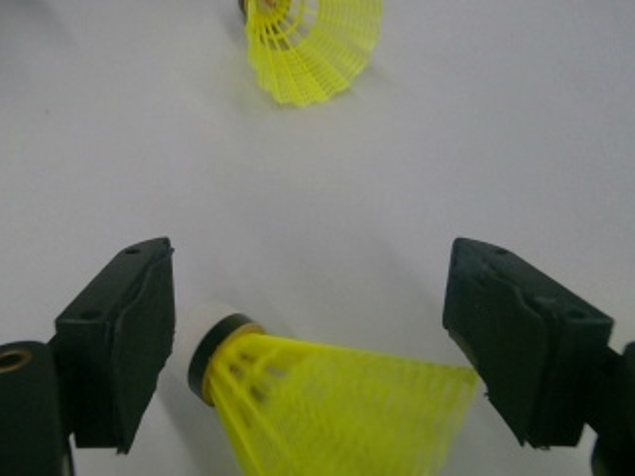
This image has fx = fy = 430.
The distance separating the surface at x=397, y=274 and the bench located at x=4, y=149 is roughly 170 mm.
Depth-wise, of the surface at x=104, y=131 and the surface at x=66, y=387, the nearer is the surface at x=66, y=387.
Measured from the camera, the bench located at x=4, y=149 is 169 mm away.
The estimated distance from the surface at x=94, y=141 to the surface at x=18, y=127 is 35 mm.
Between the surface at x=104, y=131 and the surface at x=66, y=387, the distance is 149 mm.
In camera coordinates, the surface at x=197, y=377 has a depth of 125 mm.
